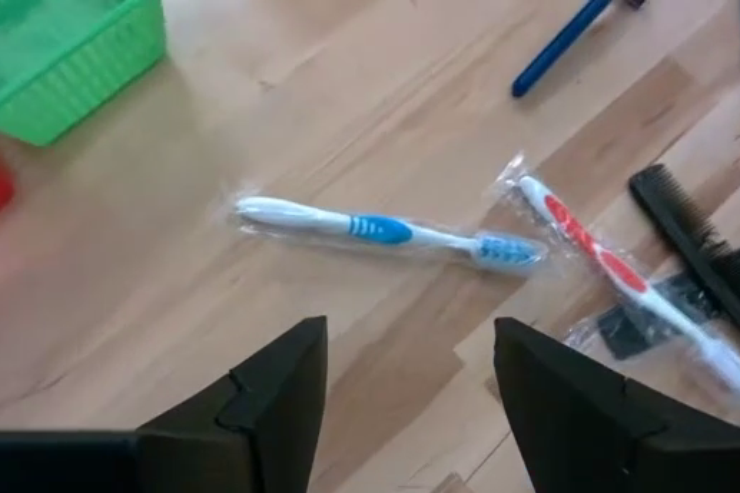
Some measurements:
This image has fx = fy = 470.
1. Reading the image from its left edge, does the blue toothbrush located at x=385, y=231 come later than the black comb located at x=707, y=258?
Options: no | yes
no
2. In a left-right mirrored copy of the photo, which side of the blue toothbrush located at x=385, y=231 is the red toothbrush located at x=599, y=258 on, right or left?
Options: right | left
left
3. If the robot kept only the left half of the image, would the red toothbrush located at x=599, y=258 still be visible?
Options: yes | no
no
